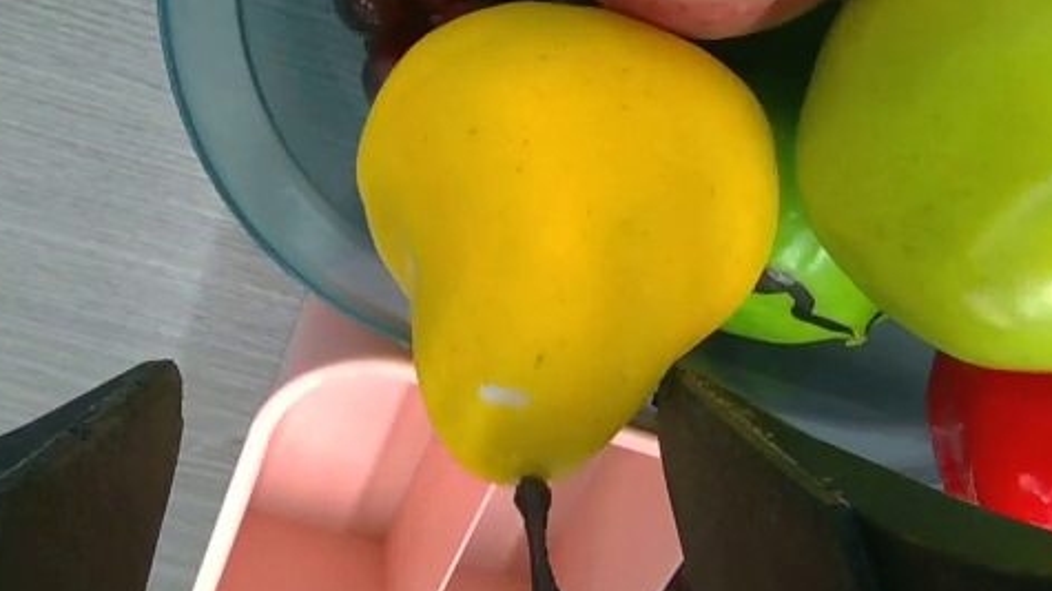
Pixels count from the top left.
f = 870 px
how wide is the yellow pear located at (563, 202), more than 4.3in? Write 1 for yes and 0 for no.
0
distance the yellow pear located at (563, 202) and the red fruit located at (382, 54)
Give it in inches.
about 3.3in
